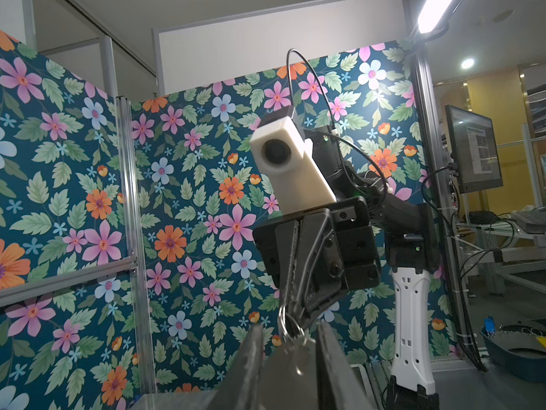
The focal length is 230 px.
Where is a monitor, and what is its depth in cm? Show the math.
Pixel: (470, 127)
Endpoints: (467, 111), (480, 189)
Apparent span = sqrt((480 - 467)**2 + (189 - 111)**2) = 79 px
Physical span ~ 19.8 cm
Distance = focal length * physical span / apparent span = 230 * 19.8 / 79 = 57.6 cm
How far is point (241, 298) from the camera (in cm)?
78.5
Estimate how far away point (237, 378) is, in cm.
6.5
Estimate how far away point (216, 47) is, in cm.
90.8
